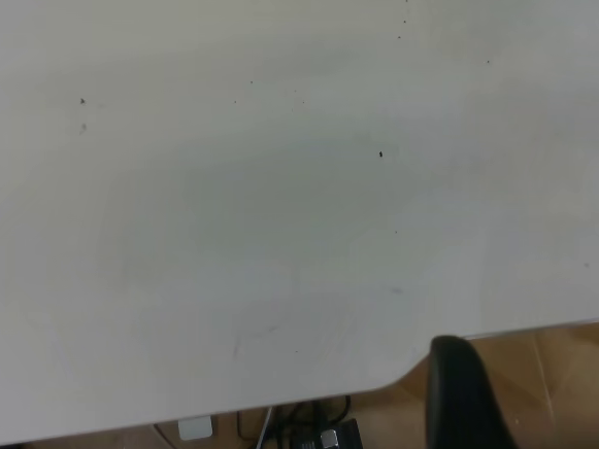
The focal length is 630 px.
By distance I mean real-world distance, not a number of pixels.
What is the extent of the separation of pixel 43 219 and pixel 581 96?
0.384m

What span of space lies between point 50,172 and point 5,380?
14.1cm

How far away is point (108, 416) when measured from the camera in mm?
388

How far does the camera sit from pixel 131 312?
407 millimetres

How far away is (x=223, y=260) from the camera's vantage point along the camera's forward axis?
1.372 feet

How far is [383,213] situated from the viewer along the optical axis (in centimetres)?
42.6

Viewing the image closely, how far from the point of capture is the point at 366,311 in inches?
15.93

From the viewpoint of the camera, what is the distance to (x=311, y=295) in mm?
409

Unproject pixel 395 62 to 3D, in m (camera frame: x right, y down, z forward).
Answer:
(0.070, -0.119, 0.466)

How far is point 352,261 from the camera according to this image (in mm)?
416

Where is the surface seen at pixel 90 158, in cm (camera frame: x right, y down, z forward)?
(-14.5, -4.6, 44.8)

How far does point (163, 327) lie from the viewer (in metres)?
0.403

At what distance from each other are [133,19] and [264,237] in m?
0.205

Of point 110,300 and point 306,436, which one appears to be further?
point 306,436

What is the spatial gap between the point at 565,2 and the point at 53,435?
18.44 inches

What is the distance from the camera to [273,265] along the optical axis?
0.416m

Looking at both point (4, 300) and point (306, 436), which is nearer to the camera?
point (4, 300)

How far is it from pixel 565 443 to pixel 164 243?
1.153 m

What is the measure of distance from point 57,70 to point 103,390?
0.238 meters

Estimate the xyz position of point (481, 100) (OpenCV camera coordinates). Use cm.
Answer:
(13.0, -8.9, 45.2)

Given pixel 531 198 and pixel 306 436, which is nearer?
pixel 531 198
